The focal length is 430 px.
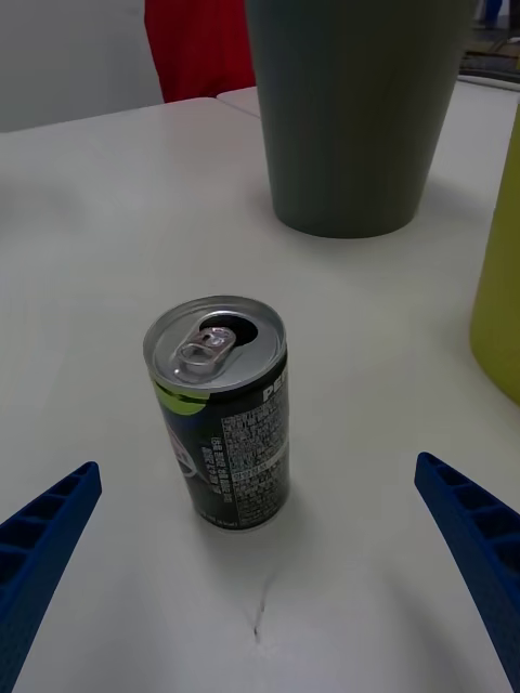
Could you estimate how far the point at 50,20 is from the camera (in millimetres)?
1286

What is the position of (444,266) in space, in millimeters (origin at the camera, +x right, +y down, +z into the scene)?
(163, -71, 365)

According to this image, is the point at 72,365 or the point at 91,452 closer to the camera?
the point at 91,452

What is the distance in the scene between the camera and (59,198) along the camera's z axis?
1.718 ft

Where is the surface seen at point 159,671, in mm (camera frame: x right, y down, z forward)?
(-37, 124, 161)

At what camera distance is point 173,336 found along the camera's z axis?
16.0 centimetres

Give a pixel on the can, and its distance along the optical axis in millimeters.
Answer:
(222,425), 151 millimeters

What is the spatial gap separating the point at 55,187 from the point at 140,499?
48.8cm

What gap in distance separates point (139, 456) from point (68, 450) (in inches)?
1.64

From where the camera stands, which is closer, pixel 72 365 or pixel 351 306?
pixel 72 365

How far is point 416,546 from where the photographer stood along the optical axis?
194 millimetres

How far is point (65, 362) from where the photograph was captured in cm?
29.7

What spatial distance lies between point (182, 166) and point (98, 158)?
14.7cm

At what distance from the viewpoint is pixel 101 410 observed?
26.2 cm

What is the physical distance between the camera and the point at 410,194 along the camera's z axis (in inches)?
15.64

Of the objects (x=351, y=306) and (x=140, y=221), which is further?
(x=140, y=221)

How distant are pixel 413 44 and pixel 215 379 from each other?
304 mm

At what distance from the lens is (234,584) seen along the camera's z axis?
18.4 cm
